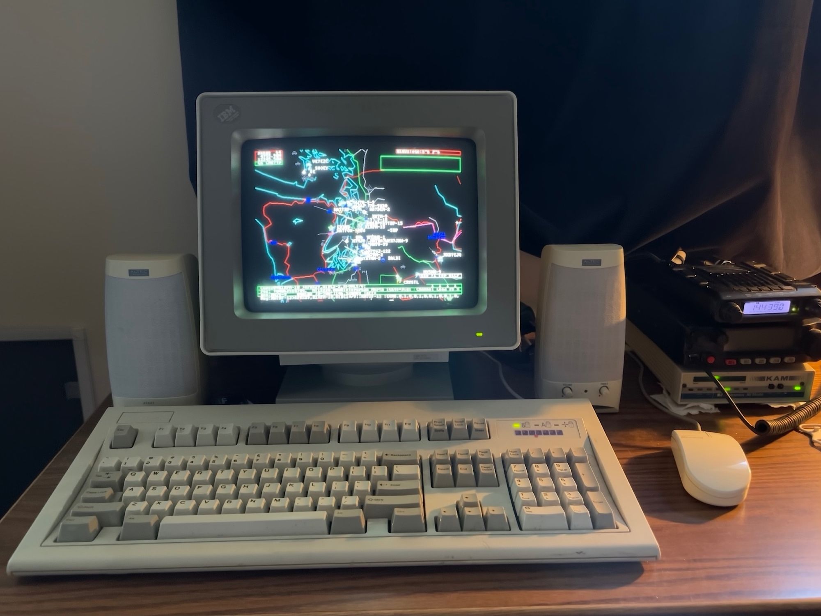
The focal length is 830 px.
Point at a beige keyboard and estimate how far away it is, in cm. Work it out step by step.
Pixel: (338, 488)
Opposite edges: (47, 503), (624, 479)
Size in pixels = sqrt((624 - 47)^2 + (503 - 479)^2) = 577 px
Physical size: about 50.7 cm
Distance = focal length * physical size / size in pixels = 830 * 50.7 / 577 = 72.9 cm
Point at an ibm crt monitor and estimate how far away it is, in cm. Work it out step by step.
Pixel: (359, 235)
Opposite edges: (199, 225), (517, 244)
Size in pixels = sqrt((517 - 199)^2 + (244 - 225)^2) = 319 px
Physical size: about 33.8 cm
Distance = focal length * physical size / size in pixels = 830 * 33.8 / 319 = 87.9 cm
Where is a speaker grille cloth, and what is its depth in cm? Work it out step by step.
Pixel: (149, 337)
Opposite edges: (141, 280), (159, 396)
Size in pixels = sqrt((159 - 141)^2 + (396 - 280)^2) = 117 px
Physical size: about 12.6 cm
Distance = focal length * physical size / size in pixels = 830 * 12.6 / 117 = 89.4 cm
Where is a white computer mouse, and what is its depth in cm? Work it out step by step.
Pixel: (711, 466)
Opposite edges: (674, 429), (743, 499)
Size in pixels = sqrt((743 - 674)^2 + (499 - 429)^2) = 98 px
Physical size: about 9.1 cm
Distance = focal length * physical size / size in pixels = 830 * 9.1 / 98 = 77.1 cm
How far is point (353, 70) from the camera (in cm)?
104.2
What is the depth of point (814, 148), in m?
1.065
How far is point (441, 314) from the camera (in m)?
0.885
